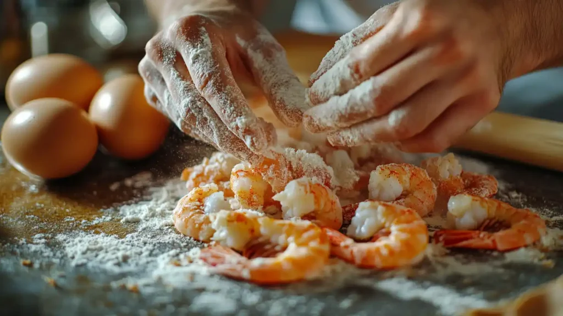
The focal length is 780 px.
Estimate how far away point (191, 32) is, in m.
0.430
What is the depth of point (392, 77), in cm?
36.6
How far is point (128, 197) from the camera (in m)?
0.455
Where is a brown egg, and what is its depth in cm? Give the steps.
Position in the image: (53, 81)
Edge pixels: (6, 83), (102, 77)
Size in the image = √((102 − 6)² + (83 − 77)²) = 96 px
Real size ≈ 6.3 cm
Depth = focal length × real size ÷ size in the image = 780 × 6.3 ÷ 96 = 51.2 cm
